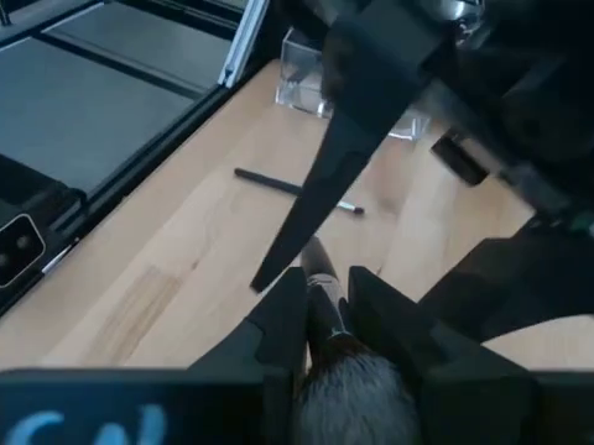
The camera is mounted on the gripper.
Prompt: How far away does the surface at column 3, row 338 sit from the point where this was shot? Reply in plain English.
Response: About 0.255 metres from the camera.

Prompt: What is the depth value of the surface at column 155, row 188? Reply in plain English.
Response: Looks like 0.367 metres.

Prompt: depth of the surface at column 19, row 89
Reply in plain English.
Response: Roughly 1.678 metres from the viewpoint.

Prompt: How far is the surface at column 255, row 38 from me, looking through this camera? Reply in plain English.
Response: The surface at column 255, row 38 sits about 0.511 metres away.

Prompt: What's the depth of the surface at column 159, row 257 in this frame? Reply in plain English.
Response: Estimated at 0.319 metres.

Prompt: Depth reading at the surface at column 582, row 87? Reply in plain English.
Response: It's 0.109 metres away.

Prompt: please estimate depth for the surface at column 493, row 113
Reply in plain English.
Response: Depth: 0.126 metres.

